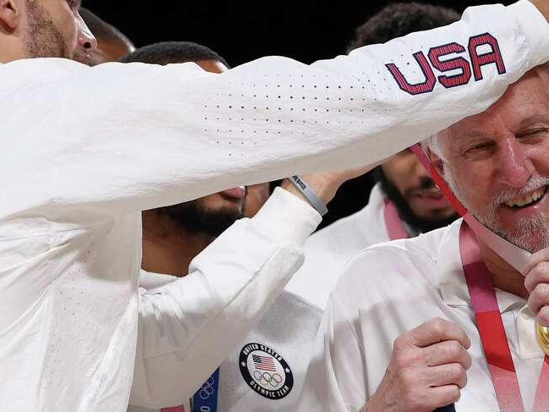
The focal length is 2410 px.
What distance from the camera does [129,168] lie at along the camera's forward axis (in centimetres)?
439

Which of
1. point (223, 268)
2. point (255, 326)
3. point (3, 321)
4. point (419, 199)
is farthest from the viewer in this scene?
point (419, 199)

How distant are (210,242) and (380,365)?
1494 millimetres

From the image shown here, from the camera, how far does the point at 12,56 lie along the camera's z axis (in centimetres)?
538

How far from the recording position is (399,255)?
568cm

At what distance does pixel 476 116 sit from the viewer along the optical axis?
5413 mm

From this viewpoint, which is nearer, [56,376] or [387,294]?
[56,376]

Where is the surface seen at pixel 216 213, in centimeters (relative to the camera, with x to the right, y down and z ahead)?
(-16, 2, 668)

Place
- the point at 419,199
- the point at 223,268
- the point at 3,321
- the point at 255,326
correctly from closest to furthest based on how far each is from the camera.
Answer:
the point at 3,321
the point at 223,268
the point at 255,326
the point at 419,199

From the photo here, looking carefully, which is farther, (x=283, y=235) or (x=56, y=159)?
(x=283, y=235)

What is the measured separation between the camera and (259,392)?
20.4 feet

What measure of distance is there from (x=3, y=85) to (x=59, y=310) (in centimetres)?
50

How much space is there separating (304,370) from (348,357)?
1.00 meters

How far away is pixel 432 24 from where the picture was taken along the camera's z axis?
854 cm

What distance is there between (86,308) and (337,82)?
2.10 ft

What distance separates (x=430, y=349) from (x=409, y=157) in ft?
11.1

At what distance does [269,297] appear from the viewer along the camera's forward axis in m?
5.41

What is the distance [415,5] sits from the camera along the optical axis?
8808mm

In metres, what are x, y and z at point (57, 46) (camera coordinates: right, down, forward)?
(-0.50, -0.37, 5.58)

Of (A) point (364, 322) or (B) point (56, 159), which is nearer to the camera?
(B) point (56, 159)

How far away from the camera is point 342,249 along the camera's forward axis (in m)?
8.32

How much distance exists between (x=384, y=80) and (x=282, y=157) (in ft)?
0.83

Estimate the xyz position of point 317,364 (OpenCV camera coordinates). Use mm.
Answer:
(97, 357, 5434)
